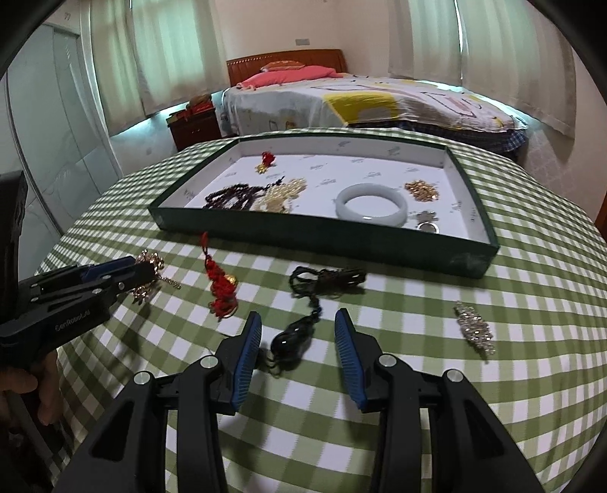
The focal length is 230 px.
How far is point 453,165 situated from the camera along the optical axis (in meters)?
0.221

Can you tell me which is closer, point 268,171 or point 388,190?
point 388,190

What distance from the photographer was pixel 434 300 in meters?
0.137

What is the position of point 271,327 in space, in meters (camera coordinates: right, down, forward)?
(-0.016, 0.043, 0.143)

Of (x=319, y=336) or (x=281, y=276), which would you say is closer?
(x=319, y=336)

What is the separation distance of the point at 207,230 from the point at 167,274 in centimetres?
5.8

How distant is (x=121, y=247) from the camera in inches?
9.43

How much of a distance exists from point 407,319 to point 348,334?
58 mm

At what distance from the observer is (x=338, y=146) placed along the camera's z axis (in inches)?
12.10

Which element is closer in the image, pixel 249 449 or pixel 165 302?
pixel 249 449

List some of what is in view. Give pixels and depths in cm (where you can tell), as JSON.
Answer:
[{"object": "black pendant", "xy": [288, 341], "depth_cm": 12.0}, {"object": "pearl strand", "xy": [281, 197]}, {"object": "white bangle", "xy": [372, 205]}, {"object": "red knotted charm", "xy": [222, 288], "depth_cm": 15.7}, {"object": "silver rhinestone brooch", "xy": [474, 328], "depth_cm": 11.1}, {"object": "green box", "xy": [323, 231], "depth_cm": 16.2}]

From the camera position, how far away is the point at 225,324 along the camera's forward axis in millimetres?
148

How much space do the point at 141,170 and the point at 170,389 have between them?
64.5 cm

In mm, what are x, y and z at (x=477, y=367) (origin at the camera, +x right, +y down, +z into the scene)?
(110, 65, 97)

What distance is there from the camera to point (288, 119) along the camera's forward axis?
667 mm

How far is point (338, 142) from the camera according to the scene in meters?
0.302

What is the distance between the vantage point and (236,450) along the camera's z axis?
0.090m

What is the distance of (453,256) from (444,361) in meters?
0.072
